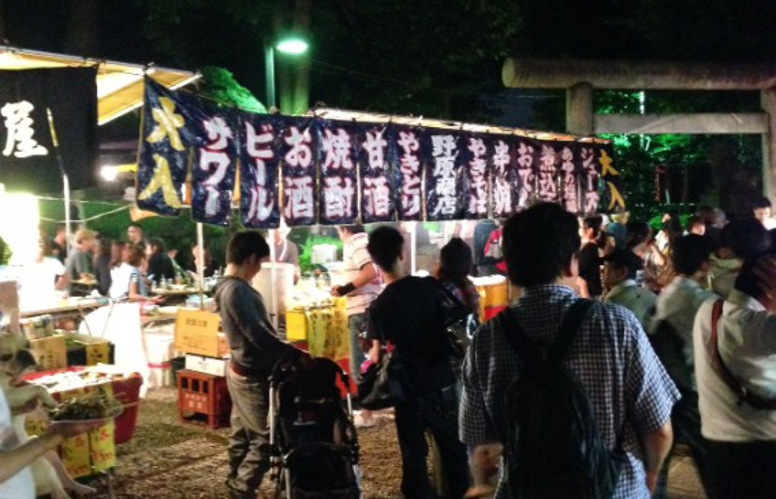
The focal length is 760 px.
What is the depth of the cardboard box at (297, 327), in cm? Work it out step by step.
Endpoints: (296, 308), (296, 341)
Physical size ≈ 39.6 cm
Apparent size = 341 - 308 = 33 px
Depth = focal length × physical size / apparent size = 760 × 39.6 / 33 = 912.0 cm
